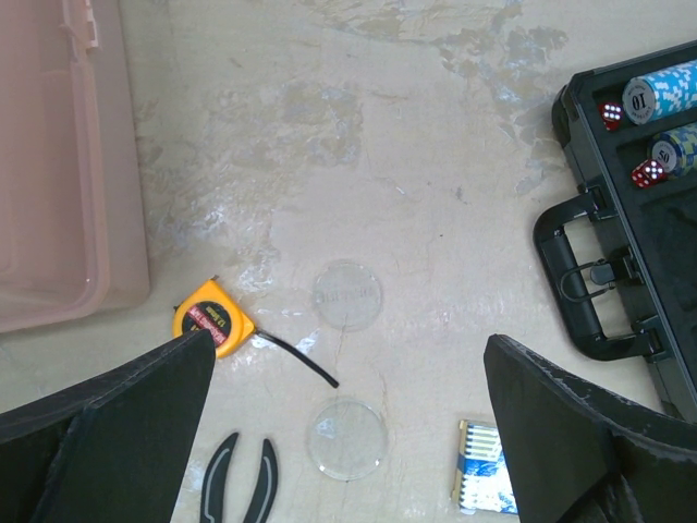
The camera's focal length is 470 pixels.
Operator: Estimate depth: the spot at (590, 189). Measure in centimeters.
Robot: 37.8 centimeters from the camera.
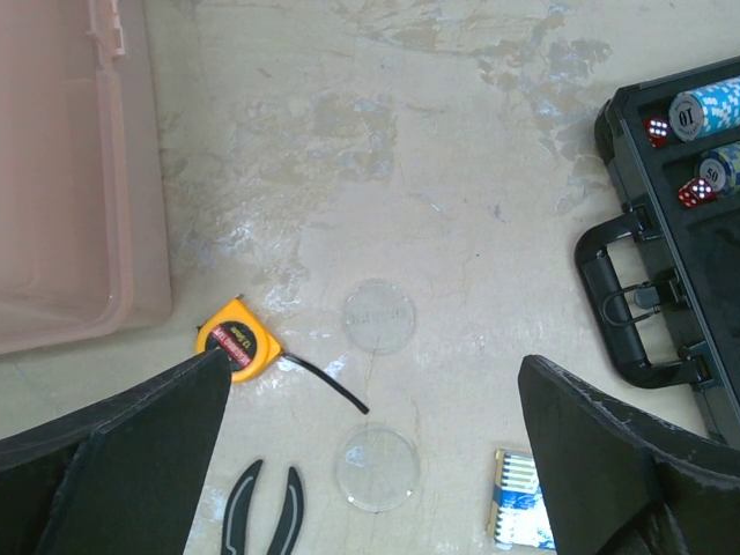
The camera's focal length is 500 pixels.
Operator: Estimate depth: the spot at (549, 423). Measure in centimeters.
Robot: 11.6 centimeters from the camera.
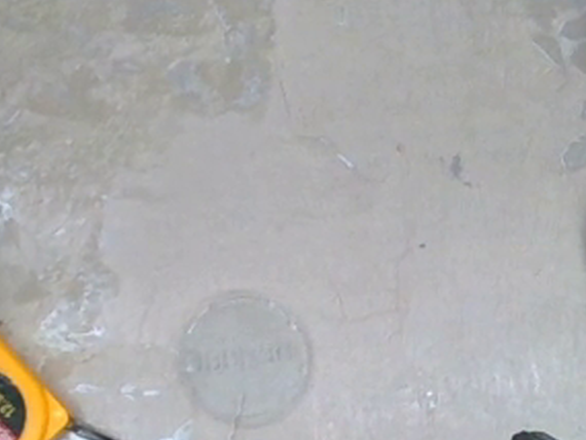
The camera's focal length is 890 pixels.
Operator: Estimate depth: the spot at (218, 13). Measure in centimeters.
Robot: 44.4 centimeters from the camera.
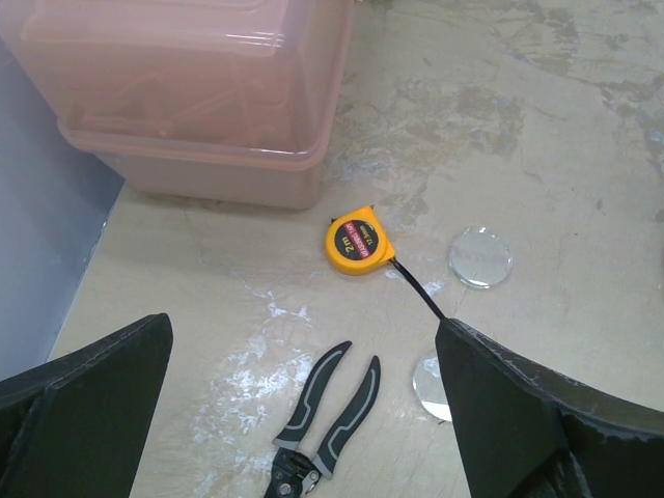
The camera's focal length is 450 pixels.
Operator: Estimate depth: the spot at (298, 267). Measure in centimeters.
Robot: 42.8 centimeters from the camera.
